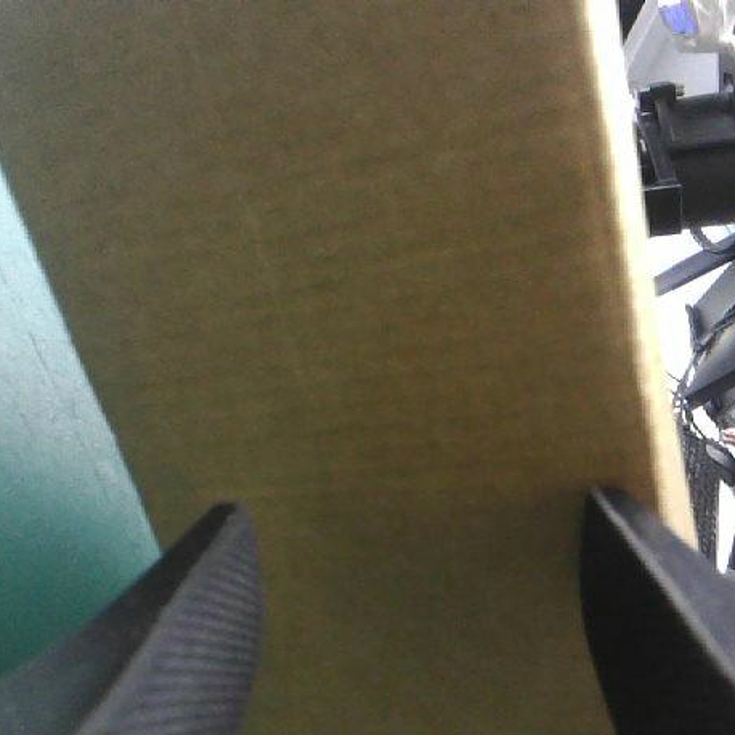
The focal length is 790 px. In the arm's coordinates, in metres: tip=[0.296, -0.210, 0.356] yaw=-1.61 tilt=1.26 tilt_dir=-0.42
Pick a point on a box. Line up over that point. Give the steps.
Box: pixel (353, 323)
Spot straight below the gripper: left of the picture
Gap right in the picture ≈ -0.022 m, after correcting for the viewing angle (in raw pixels, the point is right of the landing spot)
Gap up in the picture ≈ 0.027 m
Picture right, in the arm's axes = (cos(yaw), sin(yaw)) = (cos(-1.61), sin(-1.61)) = (-0.039, -0.999)
Picture up, in the arm's axes = (-sin(yaw), cos(yaw)) = (0.999, -0.039)
Move = gap right × picture right + gap up × picture up = -0.022 × (-0.039, -0.999) + 0.027 × (0.999, -0.039) = (0.028, 0.021) m
New position = tip + move = (0.296, -0.210) + (0.028, 0.021) = (0.324, -0.189) m
Distance to move = √(0.028² + 0.021²) = 0.035 m
Lined up before the move (within 0.02 m)? 0.035 ≥ 0.02, so no
